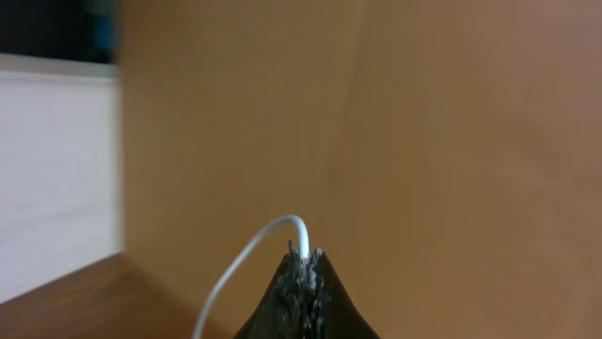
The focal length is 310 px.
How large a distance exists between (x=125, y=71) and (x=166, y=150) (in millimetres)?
154

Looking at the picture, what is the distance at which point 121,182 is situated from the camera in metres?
0.58

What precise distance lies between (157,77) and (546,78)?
1.615ft

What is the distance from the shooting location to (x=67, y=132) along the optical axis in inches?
19.17

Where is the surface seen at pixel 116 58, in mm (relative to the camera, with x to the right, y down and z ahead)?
(-310, -186, 516)

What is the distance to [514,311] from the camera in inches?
12.12

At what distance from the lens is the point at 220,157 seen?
0.45 meters

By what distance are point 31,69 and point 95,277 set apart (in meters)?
0.38

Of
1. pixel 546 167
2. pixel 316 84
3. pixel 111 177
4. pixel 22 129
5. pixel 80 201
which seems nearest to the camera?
pixel 546 167

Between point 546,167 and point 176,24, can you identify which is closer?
point 546,167

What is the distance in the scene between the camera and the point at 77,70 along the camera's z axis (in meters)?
0.48

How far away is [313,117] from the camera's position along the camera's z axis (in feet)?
1.21

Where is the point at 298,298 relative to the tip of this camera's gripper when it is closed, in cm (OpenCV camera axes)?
(0.0, -0.5, -2.6)

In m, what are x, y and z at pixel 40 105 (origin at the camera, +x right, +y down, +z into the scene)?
(-0.378, -0.091, 0.444)

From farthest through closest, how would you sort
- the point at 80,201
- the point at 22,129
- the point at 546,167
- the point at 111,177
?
the point at 111,177
the point at 80,201
the point at 22,129
the point at 546,167

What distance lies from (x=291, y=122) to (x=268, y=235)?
0.17 m

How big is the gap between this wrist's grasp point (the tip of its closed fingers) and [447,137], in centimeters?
26.9

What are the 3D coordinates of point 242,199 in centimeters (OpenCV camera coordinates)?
(-8.2, 4.6, 44.8)

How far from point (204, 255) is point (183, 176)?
13.8cm

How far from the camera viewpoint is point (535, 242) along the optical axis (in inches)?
11.37

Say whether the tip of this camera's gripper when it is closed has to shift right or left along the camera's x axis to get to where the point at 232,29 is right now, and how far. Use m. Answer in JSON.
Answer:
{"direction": "left", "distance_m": 0.085}

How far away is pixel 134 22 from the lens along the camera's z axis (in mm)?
476

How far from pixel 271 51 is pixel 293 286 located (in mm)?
351

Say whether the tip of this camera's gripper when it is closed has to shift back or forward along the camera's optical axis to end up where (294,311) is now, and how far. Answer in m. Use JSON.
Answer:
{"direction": "back", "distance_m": 0.030}

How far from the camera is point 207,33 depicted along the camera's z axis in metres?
0.42

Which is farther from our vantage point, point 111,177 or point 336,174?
point 111,177

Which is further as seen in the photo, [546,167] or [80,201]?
[80,201]
